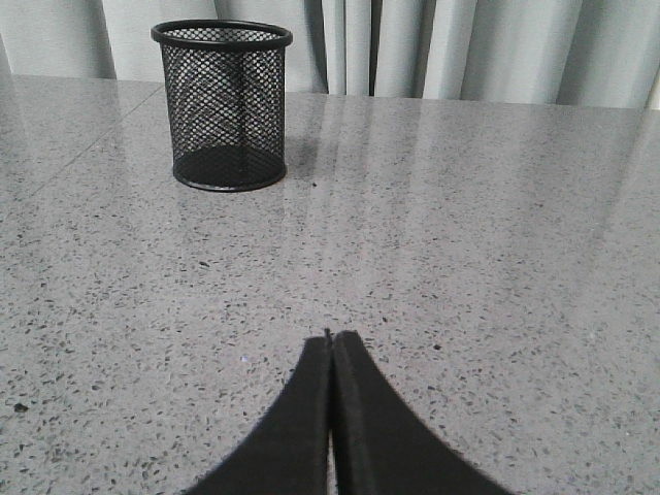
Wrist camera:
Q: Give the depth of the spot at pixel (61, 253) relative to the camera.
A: Approx. 26.7 cm
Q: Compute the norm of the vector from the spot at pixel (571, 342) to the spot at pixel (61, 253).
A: Approx. 25.5 cm
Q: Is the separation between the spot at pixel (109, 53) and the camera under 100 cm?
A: Yes
